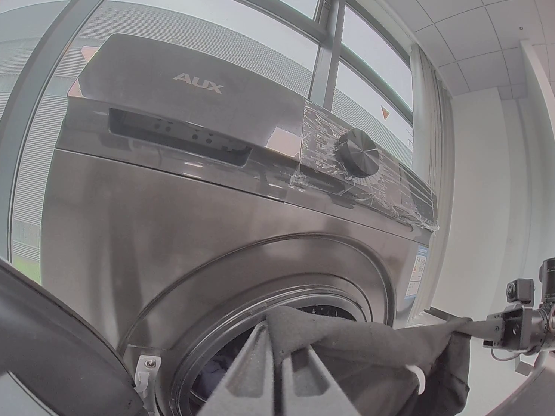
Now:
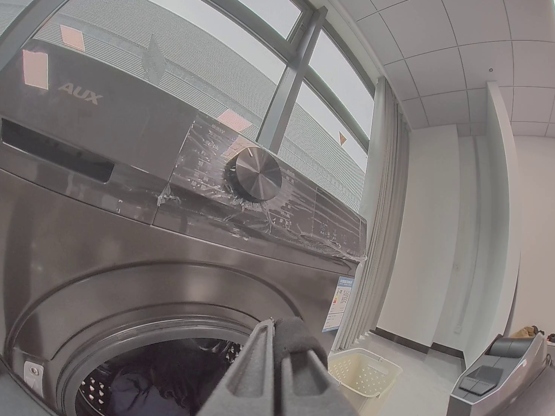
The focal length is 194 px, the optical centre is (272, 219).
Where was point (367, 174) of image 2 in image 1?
[415, 147]
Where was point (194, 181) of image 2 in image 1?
[317, 161]
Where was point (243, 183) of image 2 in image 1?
[356, 160]
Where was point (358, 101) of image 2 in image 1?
[395, 73]
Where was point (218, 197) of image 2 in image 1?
[336, 174]
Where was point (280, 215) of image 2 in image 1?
[378, 188]
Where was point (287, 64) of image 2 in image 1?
[320, 45]
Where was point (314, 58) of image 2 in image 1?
[344, 35]
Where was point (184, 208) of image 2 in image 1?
[310, 185]
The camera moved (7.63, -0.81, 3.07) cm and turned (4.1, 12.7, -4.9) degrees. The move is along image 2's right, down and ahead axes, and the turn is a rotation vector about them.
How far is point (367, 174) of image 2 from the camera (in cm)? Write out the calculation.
Match in image 1: (415, 147)
Lens distortion: too large to triangulate
Estimated depth ≈ 165.1 cm
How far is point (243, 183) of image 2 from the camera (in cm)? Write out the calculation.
Match in image 1: (356, 160)
Lens distortion: too large to triangulate
Estimated depth ≈ 18.4 cm
